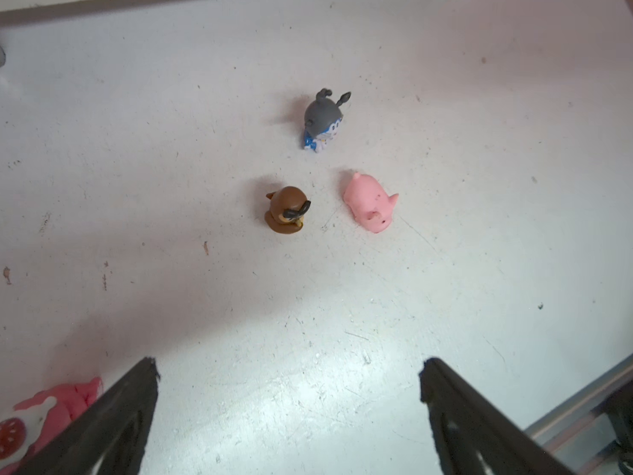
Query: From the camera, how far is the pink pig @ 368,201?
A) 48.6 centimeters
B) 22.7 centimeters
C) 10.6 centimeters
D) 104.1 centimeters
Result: B) 22.7 centimeters
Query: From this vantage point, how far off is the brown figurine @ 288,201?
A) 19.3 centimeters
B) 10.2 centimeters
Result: A) 19.3 centimeters
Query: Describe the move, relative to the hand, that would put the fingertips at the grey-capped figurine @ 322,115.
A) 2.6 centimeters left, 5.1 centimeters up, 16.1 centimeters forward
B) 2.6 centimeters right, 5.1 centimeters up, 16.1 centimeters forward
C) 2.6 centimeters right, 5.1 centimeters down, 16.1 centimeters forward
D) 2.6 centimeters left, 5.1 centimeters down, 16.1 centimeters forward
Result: B) 2.6 centimeters right, 5.1 centimeters up, 16.1 centimeters forward
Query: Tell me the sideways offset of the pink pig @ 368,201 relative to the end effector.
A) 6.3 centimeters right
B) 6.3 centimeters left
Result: A) 6.3 centimeters right
